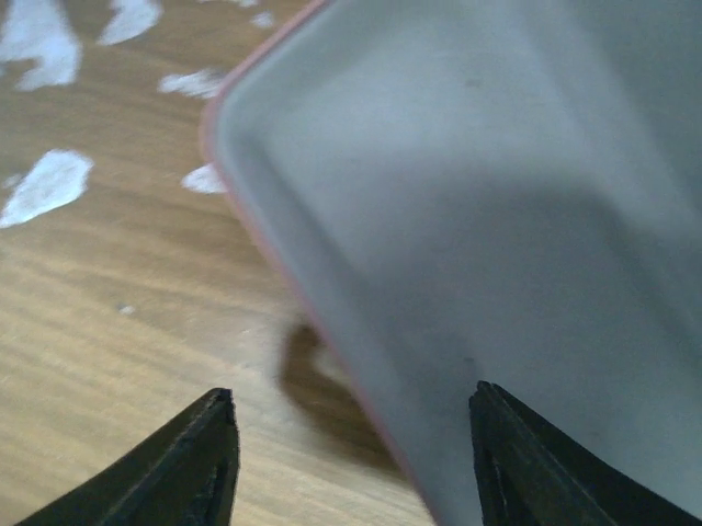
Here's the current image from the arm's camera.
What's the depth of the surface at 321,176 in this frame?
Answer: 4.0 inches
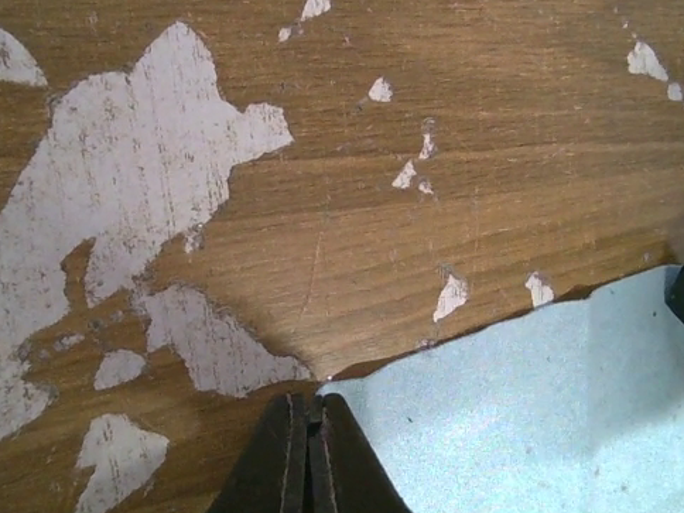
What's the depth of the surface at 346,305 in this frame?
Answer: 3.9 inches
